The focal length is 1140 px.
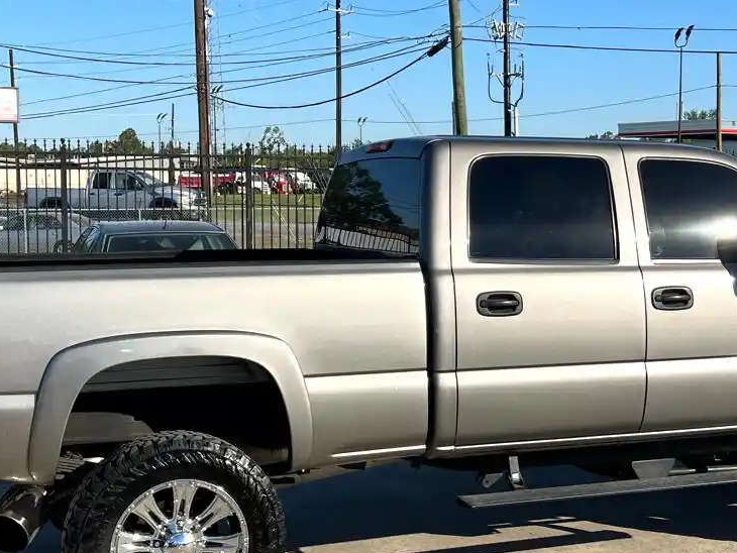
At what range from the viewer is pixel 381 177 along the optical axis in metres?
5.53

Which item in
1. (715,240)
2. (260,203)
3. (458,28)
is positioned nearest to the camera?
(715,240)

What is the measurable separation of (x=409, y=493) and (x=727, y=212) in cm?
259

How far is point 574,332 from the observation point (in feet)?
16.0

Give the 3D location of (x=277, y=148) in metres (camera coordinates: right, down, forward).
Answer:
(-1.40, -1.98, 17.78)

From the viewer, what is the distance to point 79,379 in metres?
4.31

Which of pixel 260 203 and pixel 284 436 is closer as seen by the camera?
pixel 284 436

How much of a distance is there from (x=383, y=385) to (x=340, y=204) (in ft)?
5.21

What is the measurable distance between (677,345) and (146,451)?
234 centimetres

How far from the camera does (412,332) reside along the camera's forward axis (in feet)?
15.4

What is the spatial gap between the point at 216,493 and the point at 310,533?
1587 millimetres

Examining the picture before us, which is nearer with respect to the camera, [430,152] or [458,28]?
[430,152]

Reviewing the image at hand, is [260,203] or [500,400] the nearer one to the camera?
[500,400]

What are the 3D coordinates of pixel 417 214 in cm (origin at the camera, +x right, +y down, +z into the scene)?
(21, -27, 497)

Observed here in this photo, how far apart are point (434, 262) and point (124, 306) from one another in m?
1.27

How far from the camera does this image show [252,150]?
16.7 metres

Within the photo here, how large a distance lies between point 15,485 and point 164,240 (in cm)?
642

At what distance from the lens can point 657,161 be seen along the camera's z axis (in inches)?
208

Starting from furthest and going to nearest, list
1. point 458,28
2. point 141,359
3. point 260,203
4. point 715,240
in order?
point 458,28, point 260,203, point 715,240, point 141,359

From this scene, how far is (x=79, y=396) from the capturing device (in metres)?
4.77

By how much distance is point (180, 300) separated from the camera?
174 inches

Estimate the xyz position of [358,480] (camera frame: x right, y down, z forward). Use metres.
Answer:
(-0.06, 1.26, 7.07)

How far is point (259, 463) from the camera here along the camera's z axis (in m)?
5.02
